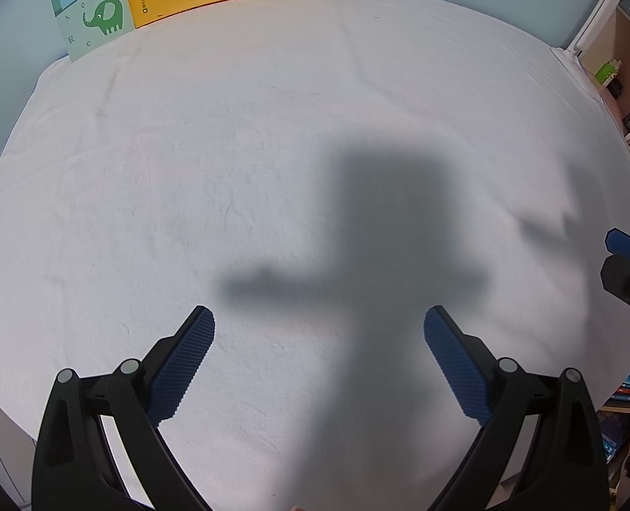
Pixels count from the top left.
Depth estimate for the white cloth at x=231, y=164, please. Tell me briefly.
Roughly 7 in.

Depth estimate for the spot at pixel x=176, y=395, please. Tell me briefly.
Roughly 3 in.

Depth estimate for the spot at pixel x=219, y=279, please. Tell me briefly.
Roughly 7 in.

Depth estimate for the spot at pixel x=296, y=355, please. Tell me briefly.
Roughly 6 in.

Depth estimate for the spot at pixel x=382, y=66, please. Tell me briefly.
Roughly 8 in.

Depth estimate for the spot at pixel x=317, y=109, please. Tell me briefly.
Roughly 8 in.

